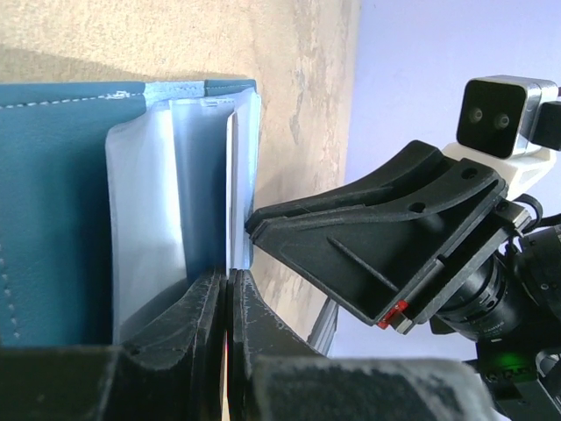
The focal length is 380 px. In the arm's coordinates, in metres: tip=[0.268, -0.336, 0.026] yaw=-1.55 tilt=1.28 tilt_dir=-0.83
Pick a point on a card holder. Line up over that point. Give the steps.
Card holder: pixel (24, 131)
Going straight down, the gripper lands at: (185, 270)
Offset right in the picture ≈ -0.075 m
Offset up in the picture ≈ 0.052 m
Picture right, in the arm's axes = (cos(yaw), sin(yaw)) = (cos(-1.55), sin(-1.55)) = (0.021, -1.000)
Picture up, in the arm's axes = (-sin(yaw), cos(yaw)) = (1.000, 0.021)
Move = offset right × picture right + offset up × picture up = -0.075 × (0.021, -1.000) + 0.052 × (1.000, 0.021) = (0.050, 0.076) m
New position = tip + move = (0.268, -0.336) + (0.050, 0.076) = (0.318, -0.260) m
Length of the move = √(0.050² + 0.076²) = 0.091 m
Lined up before moving (within 0.02 m)? 0.091 ≥ 0.02, so no
